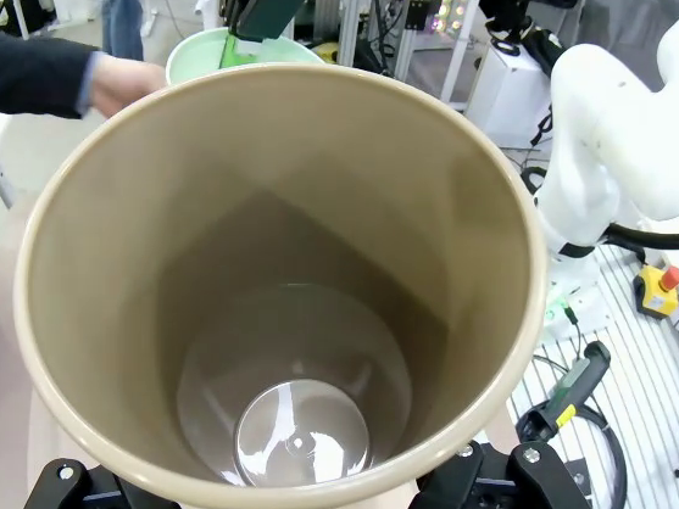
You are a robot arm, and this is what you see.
| distance camera to the surface at 410,20 | 179 centimeters. |
| the surface at 658,408 to the surface at 602,194 depth separation | 10 centimeters. |
| range to the surface at 145,23 | 259 centimeters. |
| camera proximity the surface at 150,32 vs the surface at 506,46 | The surface at 506,46. |
